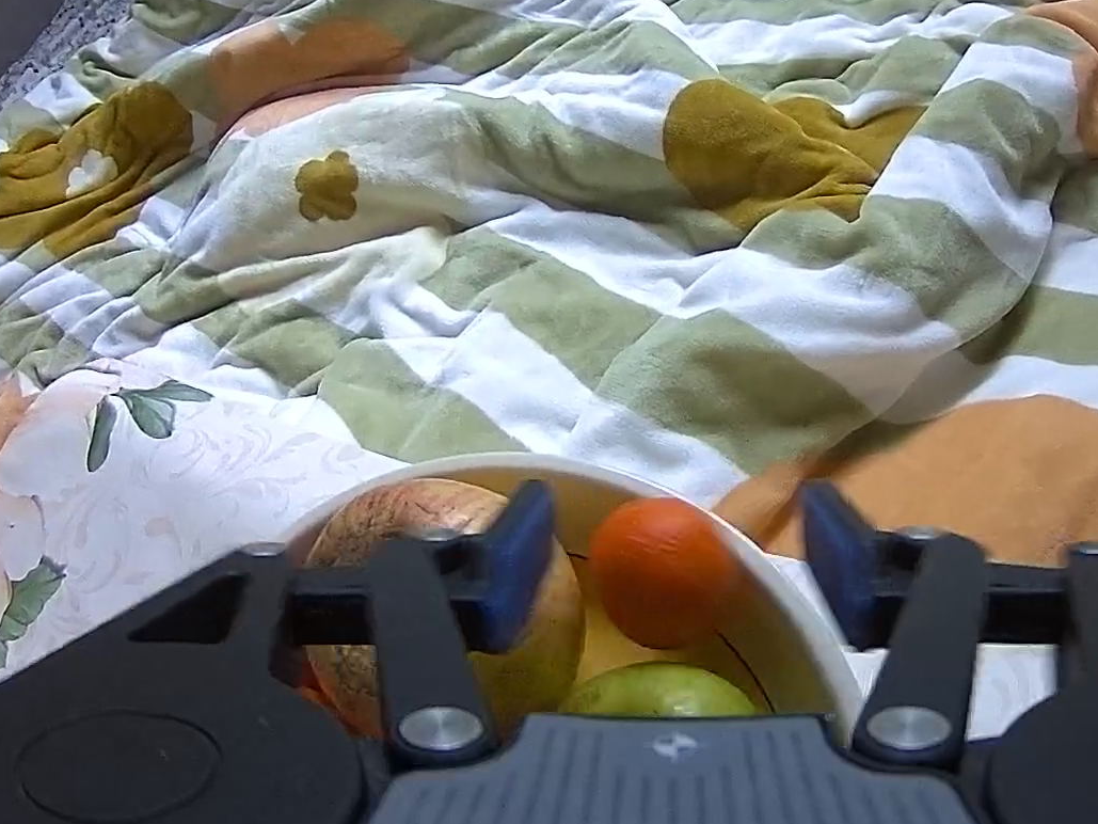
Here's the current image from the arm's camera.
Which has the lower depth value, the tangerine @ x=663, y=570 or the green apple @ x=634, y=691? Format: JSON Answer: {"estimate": "green apple"}
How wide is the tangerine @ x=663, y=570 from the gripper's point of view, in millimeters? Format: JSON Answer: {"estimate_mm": 34}
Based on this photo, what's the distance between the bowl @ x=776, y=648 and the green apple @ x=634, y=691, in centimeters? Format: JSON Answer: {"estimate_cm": 4.1}
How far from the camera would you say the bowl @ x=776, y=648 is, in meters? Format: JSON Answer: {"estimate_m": 0.180}
